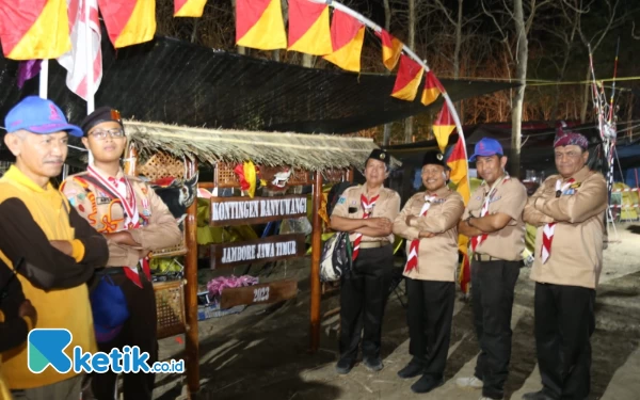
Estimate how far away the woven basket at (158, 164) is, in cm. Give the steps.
Opposite edges: (136, 169), (184, 165)
Physical size ≈ 36.5 cm
Size in pixels = sqrt((184 - 136)^2 + (169 - 165)^2) = 48 px
Focal length ≈ 510 px
Depth = focal length * physical size / size in pixels = 510 * 36.5 / 48 = 387.8 cm
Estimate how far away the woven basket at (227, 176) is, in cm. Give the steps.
Opposite edges: (213, 179), (238, 179)
Physical size ≈ 21.1 cm
Size in pixels = 238 - 213 = 25 px
Depth = focal length * physical size / size in pixels = 510 * 21.1 / 25 = 430.4 cm
